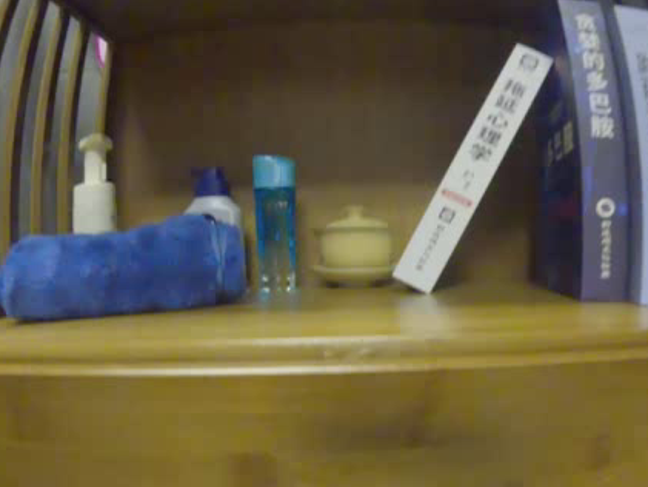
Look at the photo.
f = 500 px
What's nearer the camera in this picture, the rolled blue towel at [120, 268] or the small lidded pot at [354, 242]? Answer in JSON.
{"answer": "rolled blue towel"}
What's nearer the camera in this picture, the blue bottle at [274, 222] or the leaning white book at [471, 168]? Answer in JSON.
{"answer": "leaning white book"}
What's nearer the camera in this picture, the spot at [333, 182] or the pump bottle at [94, 185]? Answer in JSON.
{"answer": "pump bottle at [94, 185]"}
What's nearer the camera in this picture, the spot at [514, 227] or the spot at [51, 63]? Answer in JSON.
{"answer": "spot at [51, 63]"}
What's nearer the camera in this picture, the spot at [53, 282] or the spot at [616, 386]? Answer in JSON.
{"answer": "spot at [616, 386]"}
What's nearer the camera in this picture, the spot at [37, 59] or the spot at [153, 207]? Answer in JSON.
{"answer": "spot at [37, 59]"}
Give an estimate of the distance between the blue bottle at [274, 222] and the rolled blue towel at [120, 268]. Use m. Answer in JSON.
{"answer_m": 0.196}
